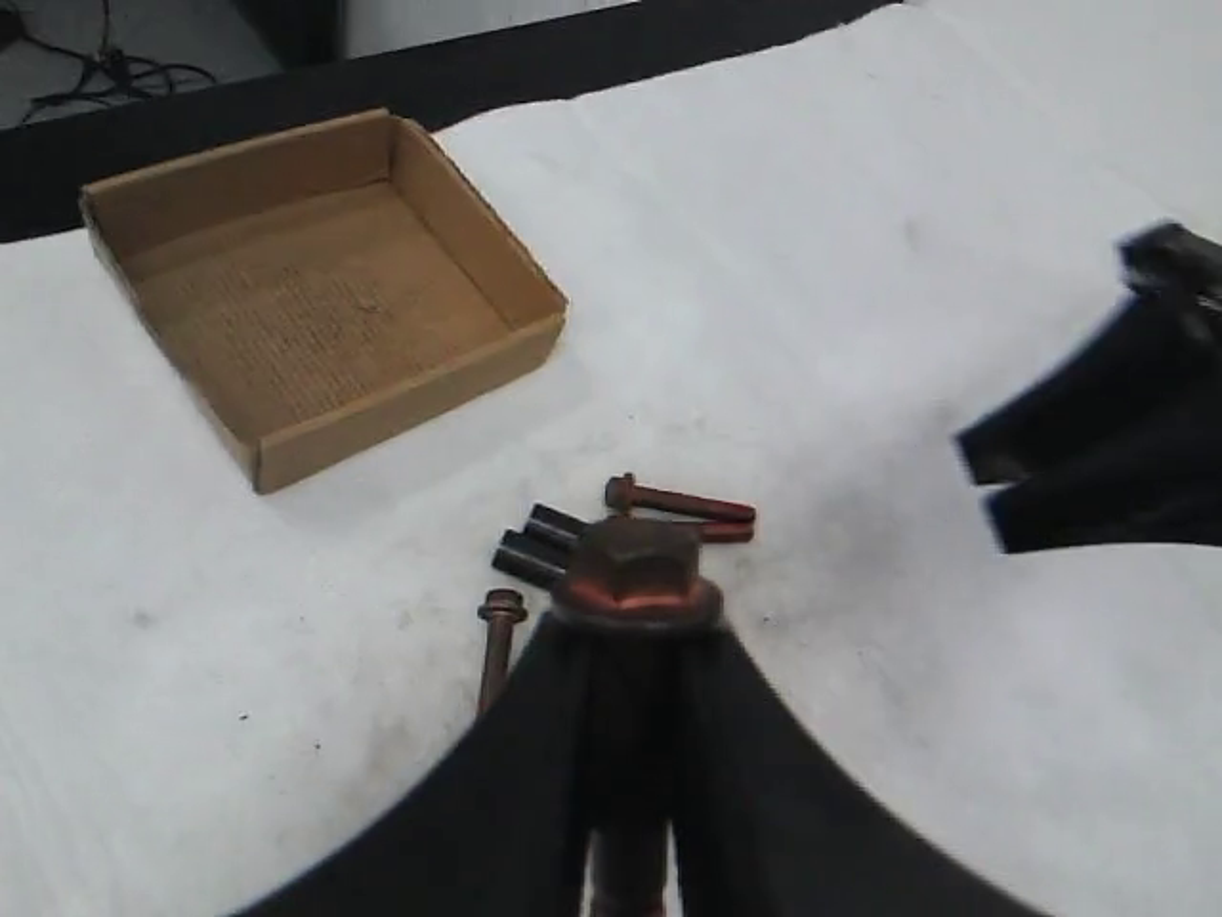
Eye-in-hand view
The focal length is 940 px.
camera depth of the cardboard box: 46.6 centimeters
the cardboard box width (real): 16.3 centimeters
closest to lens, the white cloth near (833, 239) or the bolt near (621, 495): The bolt
